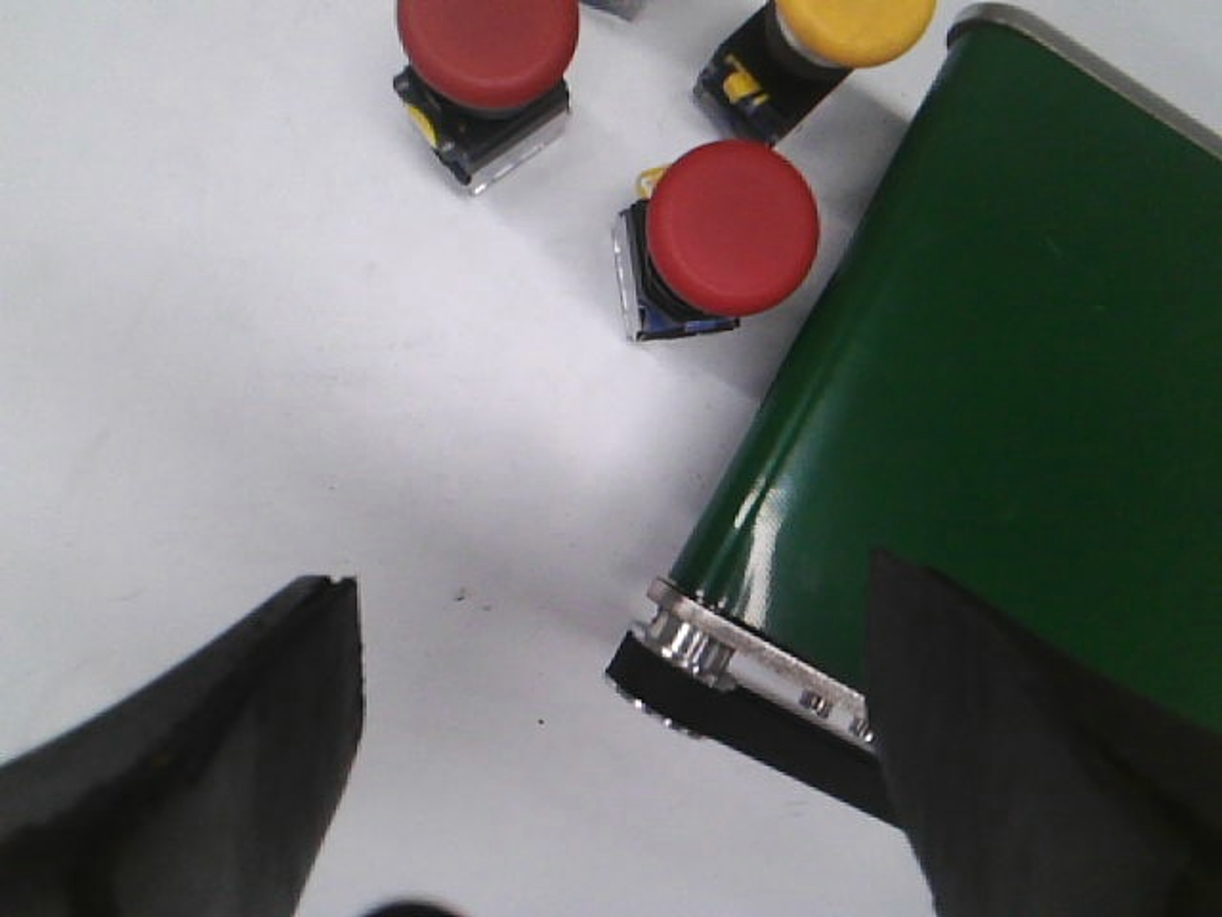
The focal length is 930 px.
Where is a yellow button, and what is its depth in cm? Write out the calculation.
Position in the image: (850, 33)
Opposite edges: (793, 34), (921, 34)
Size in pixels = 921 - 793 = 128 px
Physical size: about 2.9 cm
Distance from the camera = focal length * physical size / size in pixels = 930 * 2.9 / 128 = 21.1 cm
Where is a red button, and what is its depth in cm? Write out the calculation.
Position in the image: (732, 224)
Opposite edges: (733, 140), (733, 316)
Size in pixels = 316 - 140 = 176 px
Physical size: about 3.8 cm
Distance from the camera = focal length * physical size / size in pixels = 930 * 3.8 / 176 = 20.1 cm
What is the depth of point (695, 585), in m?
0.21
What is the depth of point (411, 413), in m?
0.27
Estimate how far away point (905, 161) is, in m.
0.22
